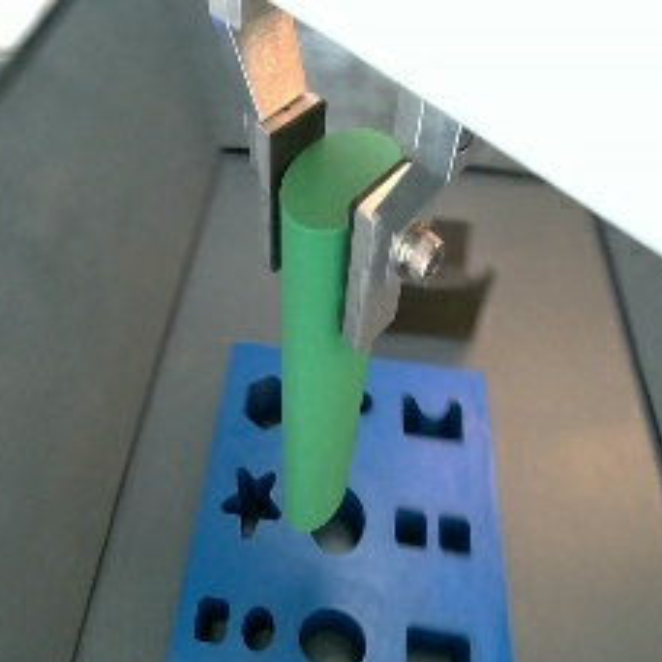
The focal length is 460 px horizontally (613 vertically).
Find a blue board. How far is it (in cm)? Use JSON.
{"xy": [387, 625], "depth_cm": 31.0}
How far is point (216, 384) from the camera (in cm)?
46.4
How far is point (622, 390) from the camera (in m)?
0.452
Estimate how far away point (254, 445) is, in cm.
37.5
